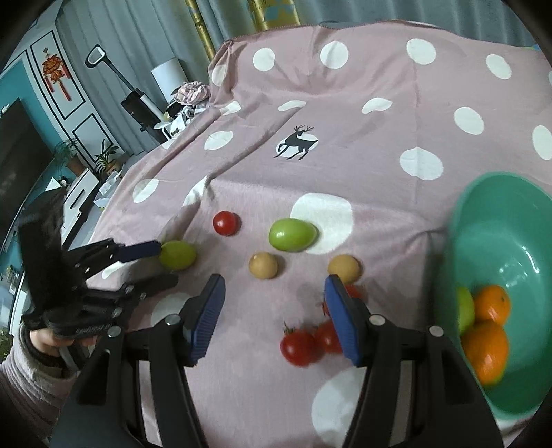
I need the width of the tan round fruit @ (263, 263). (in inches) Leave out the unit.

1.1

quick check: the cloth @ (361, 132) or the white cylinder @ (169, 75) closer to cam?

cloth

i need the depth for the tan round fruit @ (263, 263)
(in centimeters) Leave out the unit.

19.4

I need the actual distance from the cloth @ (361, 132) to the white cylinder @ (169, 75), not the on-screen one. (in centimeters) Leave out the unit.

108.9

